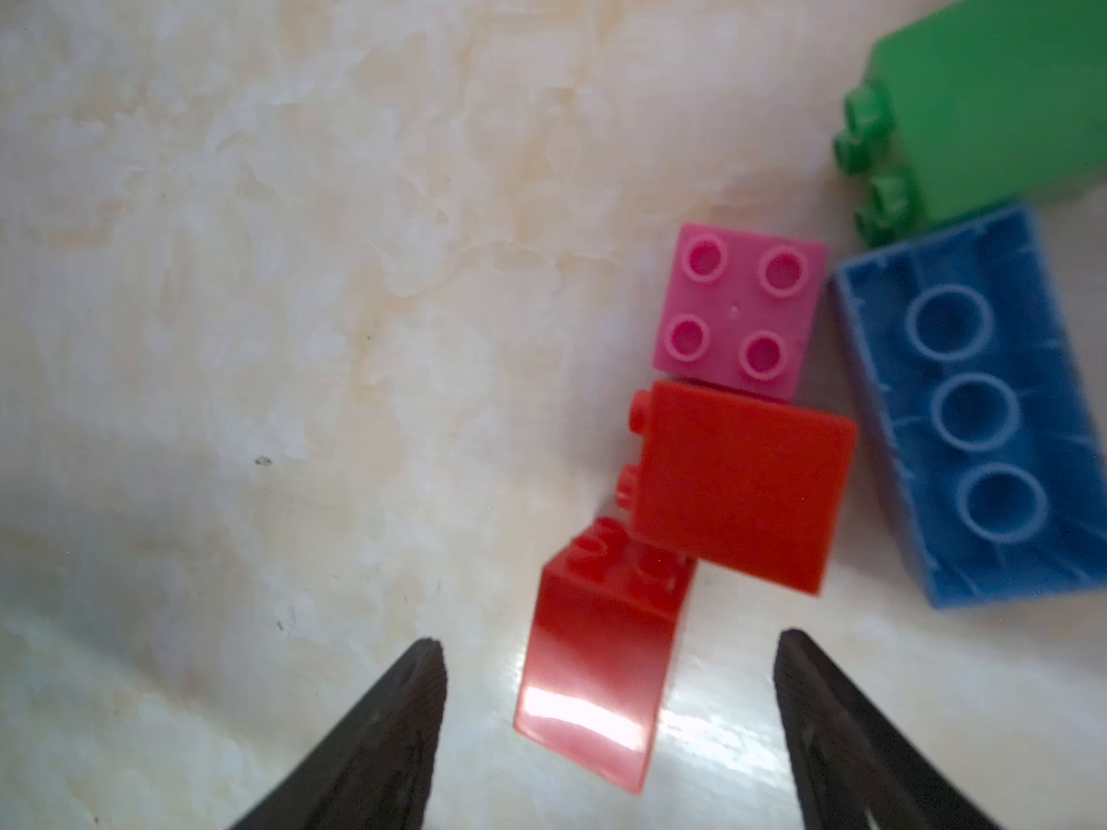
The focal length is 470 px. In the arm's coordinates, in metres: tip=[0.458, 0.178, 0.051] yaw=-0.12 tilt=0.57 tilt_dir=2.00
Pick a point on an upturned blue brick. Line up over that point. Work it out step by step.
Upturned blue brick: at (984, 407)
Spot straight below the gripper: (621, 648)
Offset right in the picture ≈ 0.069 m
Offset up in the picture ≈ 0.050 m
Picture right, in the arm's axes = (cos(yaw), sin(yaw)) = (cos(-0.12), sin(-0.12)) = (0.993, -0.120)
Picture up, in the arm's axes = (-sin(yaw), cos(yaw)) = (0.120, 0.993)
Move = offset right · picture right + offset up · picture up = 0.069 · (0.993, -0.120) + 0.050 · (0.120, 0.993) = (0.075, 0.041) m
Goal = tip + move = (0.458, 0.178) + (0.075, 0.041) = (0.533, 0.219) m
Distance to move = √(0.075² + 0.041²) = 0.085 m
Already lined up (within 0.02 m)? 0.085 ≥ 0.02, so no
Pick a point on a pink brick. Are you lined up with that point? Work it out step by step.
Pink brick: at (742, 310)
Spot straight below the gripper: (621, 648)
Offset right in the picture ≈ 0.025 m
Offset up in the picture ≈ 0.068 m
Picture right, in the arm's axes = (cos(yaw), sin(yaw)) = (cos(-0.12), sin(-0.12)) = (0.993, -0.120)
Picture up, in the arm's axes = (-sin(yaw), cos(yaw)) = (0.120, 0.993)
Move = offset right · picture right + offset up · picture up = 0.025 · (0.993, -0.120) + 0.068 · (0.120, 0.993) = (0.033, 0.065) m
Goal = tip + move = (0.458, 0.178) + (0.033, 0.065) = (0.491, 0.243) m
Distance to move = √(0.033² + 0.065²) = 0.073 m
Lined up (within 0.02 m)? 0.073 ≥ 0.02, so no
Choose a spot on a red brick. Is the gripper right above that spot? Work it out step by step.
Red brick: at (601, 667)
Spot straight below the gripper: (621, 648)
Offset right in the picture ≈ -0.004 m
Offset up in the picture ≈ -0.005 m
Picture right, in the arm's axes = (cos(yaw), sin(yaw)) = (cos(-0.12), sin(-0.12)) = (0.993, -0.120)
Picture up, in the arm's axes = (-sin(yaw), cos(yaw)) = (0.120, 0.993)
Move = offset right · picture right + offset up · picture up = -0.004 · (0.993, -0.120) + (-0.005) · (0.120, 0.993) = (-0.005, -0.004) m
Goal = tip + move = (0.458, 0.178) + (-0.005, -0.004) = (0.453, 0.174) m
Distance to move = √((-0.005)² + (-0.004)²) = 0.006 m
Lined up (within 0.02 m)? 0.006 < 0.02, so yes
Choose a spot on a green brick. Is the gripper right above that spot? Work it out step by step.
Green brick: at (1028, 105)
Spot straight below the gripper: (621, 648)
Offset right in the picture ≈ 0.069 m
Offset up in the picture ≈ 0.094 m
Picture right, in the arm's axes = (cos(yaw), sin(yaw)) = (cos(-0.12), sin(-0.12)) = (0.993, -0.120)
Picture up, in the arm's axes = (-sin(yaw), cos(yaw)) = (0.120, 0.993)
Move = offset right · picture right + offset up · picture up = 0.069 · (0.993, -0.120) + 0.094 · (0.120, 0.993) = (0.080, 0.085) m
Goal = tip + move = (0.458, 0.178) + (0.080, 0.085) = (0.538, 0.263) m
Distance to move = √(0.080² + 0.085²) = 0.117 m
Lined up (within 0.02 m)? 0.117 ≥ 0.02, so no
